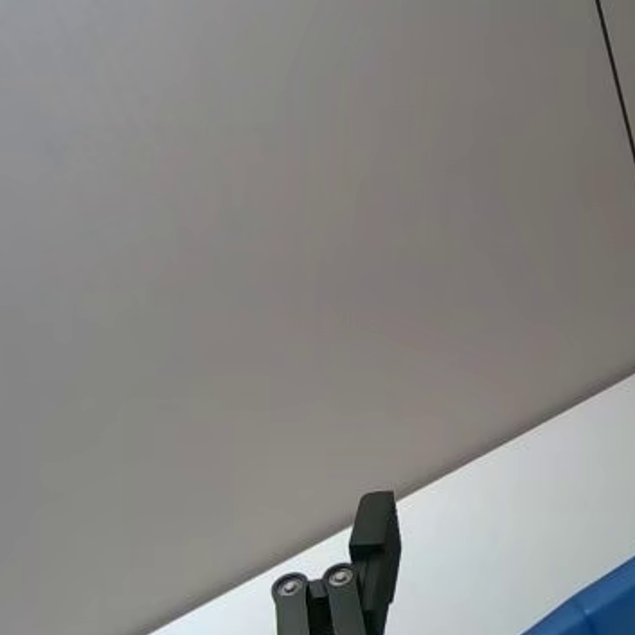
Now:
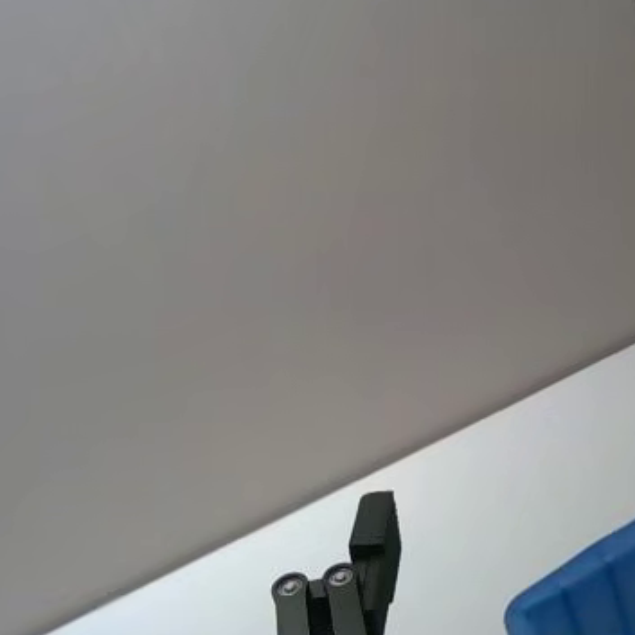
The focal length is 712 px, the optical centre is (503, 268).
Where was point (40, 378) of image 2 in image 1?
[24, 435]
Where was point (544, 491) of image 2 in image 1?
[531, 535]
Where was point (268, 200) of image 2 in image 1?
[253, 251]
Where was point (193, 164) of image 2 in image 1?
[177, 218]
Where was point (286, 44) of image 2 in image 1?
[269, 98]
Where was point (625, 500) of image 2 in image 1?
[611, 543]
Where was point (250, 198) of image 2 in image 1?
[235, 250]
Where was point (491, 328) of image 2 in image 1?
[476, 370]
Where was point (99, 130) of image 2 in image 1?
[84, 187]
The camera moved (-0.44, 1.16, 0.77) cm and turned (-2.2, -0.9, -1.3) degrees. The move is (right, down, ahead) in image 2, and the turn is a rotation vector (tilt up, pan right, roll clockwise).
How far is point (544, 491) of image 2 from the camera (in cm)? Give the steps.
Same point in image 1: (531, 535)
Lens distortion: small
Corrected for the turn = (531, 535) rotated by (2.2, 0.9, 1.3) degrees = (536, 505)
Parallax in y = 505 − 491 = 14 px
Pixels from centre = 505 − 268 = 237 px
Depth = (focal length × move down − pixels from centre × move ahead) / parallax = (712 × 1.16 − 237 × 0.77) / 14 = (825.92 − 182.49) / 14 = 643.43 / 14 = 46.0 cm
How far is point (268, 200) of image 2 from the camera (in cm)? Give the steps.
Same point in image 1: (253, 251)
Lens distortion: small
Corrected for the turn = (253, 251) rotated by (2.2, 0.9, 1.3) degrees = (266, 218)
Parallax in y = 218 − 200 = 18 px
Pixels from centre = 218 − 268 = -50 px
Depth = (focal length × move down − pixels from centre × move ahead) / parallax = (712 × 1.16 − (-50) × 0.77) / 18 = (825.92 − (-38.5)) / 18 = 864.42 / 18 = 48.0 cm
